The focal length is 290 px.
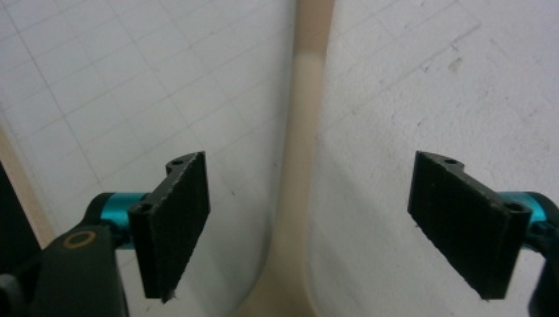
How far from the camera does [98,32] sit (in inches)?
6.03

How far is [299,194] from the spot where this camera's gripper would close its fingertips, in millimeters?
18

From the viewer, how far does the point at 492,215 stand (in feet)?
0.21

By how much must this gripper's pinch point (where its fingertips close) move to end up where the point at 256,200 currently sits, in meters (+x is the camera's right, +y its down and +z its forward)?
(-0.019, 0.010, 0.016)

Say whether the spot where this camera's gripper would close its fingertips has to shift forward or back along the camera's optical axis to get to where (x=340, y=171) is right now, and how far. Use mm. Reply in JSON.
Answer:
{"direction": "forward", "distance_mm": 21}

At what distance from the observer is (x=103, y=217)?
0.07m

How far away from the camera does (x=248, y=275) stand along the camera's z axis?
120 mm

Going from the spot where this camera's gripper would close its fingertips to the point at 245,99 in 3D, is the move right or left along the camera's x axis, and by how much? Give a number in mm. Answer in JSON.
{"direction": "left", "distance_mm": 25}

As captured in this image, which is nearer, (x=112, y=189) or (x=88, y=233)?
(x=88, y=233)

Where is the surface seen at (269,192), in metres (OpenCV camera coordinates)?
(-0.004, 0.015, 0.130)

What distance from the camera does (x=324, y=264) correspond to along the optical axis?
121mm

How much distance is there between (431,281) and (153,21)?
0.615 ft

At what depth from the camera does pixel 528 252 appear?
0.13 metres

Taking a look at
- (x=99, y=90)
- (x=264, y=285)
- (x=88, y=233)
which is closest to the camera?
(x=88, y=233)

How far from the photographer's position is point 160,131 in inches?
5.42

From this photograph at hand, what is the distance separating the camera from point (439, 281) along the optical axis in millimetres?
120

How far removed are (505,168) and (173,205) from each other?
15.2cm

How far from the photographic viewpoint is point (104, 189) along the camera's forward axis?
128 millimetres

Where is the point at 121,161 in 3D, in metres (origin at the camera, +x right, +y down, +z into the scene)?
(-0.073, 0.001, 0.132)

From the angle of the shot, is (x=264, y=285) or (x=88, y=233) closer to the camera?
(x=88, y=233)

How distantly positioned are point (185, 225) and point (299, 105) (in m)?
0.09

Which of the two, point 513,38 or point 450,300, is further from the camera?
point 513,38

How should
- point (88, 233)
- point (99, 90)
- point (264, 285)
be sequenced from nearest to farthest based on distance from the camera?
point (88, 233) < point (264, 285) < point (99, 90)

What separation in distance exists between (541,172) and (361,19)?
119mm

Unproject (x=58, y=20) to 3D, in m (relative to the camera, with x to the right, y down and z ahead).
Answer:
(-0.120, -0.075, 0.155)

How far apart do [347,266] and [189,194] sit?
0.07 meters

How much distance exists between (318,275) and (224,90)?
0.10 metres
